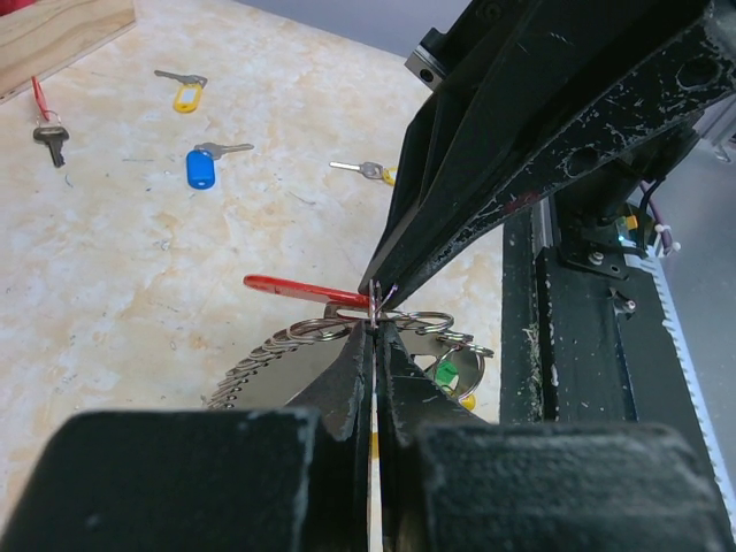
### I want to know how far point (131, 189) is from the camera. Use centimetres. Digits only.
35.8

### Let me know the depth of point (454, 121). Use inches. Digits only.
6.3

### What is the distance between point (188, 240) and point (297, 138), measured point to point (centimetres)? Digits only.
17.3

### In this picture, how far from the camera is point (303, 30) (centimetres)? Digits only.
61.4

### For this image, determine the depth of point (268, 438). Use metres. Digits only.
0.033

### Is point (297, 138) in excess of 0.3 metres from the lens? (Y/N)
Y

